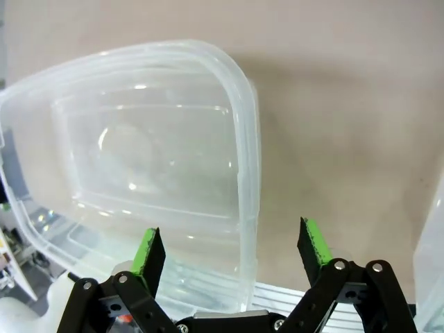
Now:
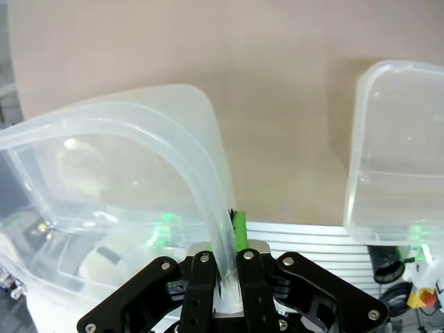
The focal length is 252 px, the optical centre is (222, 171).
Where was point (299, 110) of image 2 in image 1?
[378, 141]
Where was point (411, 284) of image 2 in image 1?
out of view
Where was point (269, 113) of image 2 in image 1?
[331, 139]
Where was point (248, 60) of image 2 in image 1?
[308, 45]
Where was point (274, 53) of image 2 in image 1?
[351, 40]
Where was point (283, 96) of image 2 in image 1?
[357, 114]
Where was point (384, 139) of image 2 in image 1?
out of view
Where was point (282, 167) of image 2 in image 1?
[334, 226]
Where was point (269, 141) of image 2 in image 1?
[322, 184]
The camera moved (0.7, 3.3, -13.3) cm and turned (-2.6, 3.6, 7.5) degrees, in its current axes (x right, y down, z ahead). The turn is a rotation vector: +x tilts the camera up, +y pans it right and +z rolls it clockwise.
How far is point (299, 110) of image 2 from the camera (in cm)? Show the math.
Match in image 1: (378, 141)
Lens distortion: too large to triangulate
Depth by eye ≈ 30.5 cm
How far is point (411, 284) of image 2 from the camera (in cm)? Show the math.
Match in image 1: out of view, so can't triangulate
Depth by eye ≈ 52.3 cm
